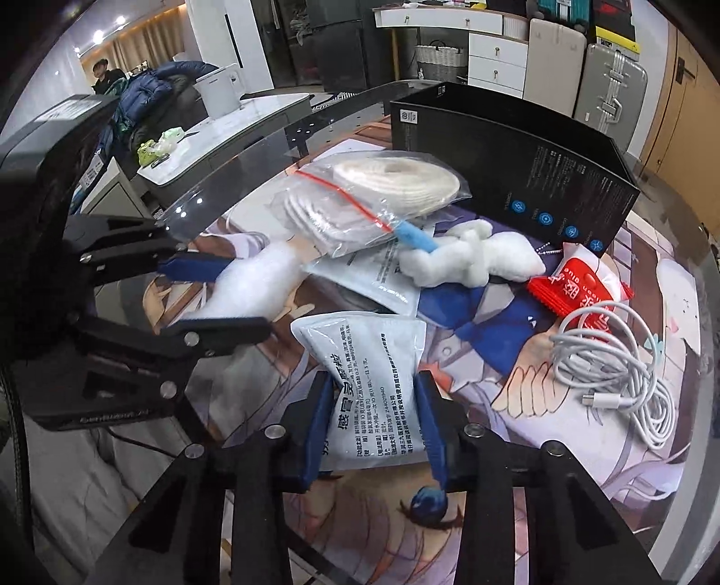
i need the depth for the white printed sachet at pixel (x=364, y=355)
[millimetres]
~113 millimetres
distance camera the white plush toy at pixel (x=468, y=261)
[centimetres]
~12.1 centimetres
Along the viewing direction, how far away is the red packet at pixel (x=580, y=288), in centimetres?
~11.8 centimetres
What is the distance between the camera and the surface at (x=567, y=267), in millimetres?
~125 millimetres
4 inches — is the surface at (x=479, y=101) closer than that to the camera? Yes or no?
No
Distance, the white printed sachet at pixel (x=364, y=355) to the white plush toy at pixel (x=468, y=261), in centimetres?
~6.3 centimetres
